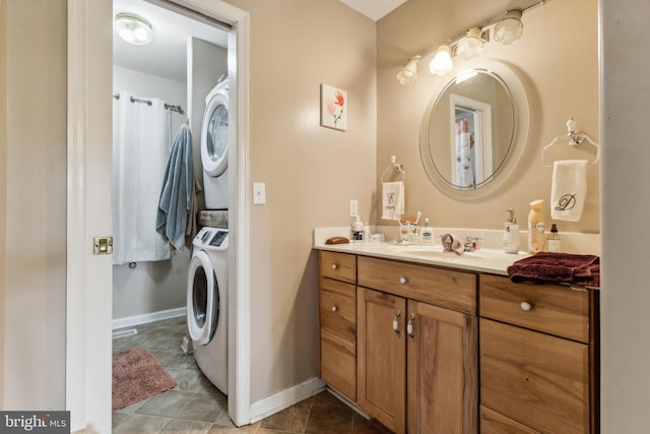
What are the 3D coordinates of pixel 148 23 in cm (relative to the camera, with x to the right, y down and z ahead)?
(-134, -147, 215)

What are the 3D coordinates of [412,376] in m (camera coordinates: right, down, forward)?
(0.37, 0.67, 1.18)

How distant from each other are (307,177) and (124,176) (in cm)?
207

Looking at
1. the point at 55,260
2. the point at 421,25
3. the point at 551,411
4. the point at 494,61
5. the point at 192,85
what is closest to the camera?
the point at 551,411

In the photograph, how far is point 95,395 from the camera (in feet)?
3.59

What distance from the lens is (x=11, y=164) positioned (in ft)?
3.15

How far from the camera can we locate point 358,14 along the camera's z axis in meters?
1.98

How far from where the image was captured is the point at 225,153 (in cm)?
186

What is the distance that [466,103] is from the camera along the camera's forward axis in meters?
1.60

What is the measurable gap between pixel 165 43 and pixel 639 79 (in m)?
3.04

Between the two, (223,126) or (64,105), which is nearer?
(64,105)

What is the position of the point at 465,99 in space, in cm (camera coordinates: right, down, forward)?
(80, -67, 160)

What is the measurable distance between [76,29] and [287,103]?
3.01 feet

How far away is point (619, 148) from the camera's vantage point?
353mm

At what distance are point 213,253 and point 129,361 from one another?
1.16m

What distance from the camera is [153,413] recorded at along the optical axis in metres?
1.53

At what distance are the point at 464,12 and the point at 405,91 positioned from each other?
497 mm

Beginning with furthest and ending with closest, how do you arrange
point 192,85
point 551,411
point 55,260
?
point 192,85
point 55,260
point 551,411

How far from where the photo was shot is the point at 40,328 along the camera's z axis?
101 cm

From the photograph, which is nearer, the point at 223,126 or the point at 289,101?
the point at 289,101

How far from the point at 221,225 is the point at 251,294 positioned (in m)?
0.66

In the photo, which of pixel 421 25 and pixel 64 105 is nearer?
pixel 64 105

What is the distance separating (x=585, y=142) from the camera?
1.18 meters
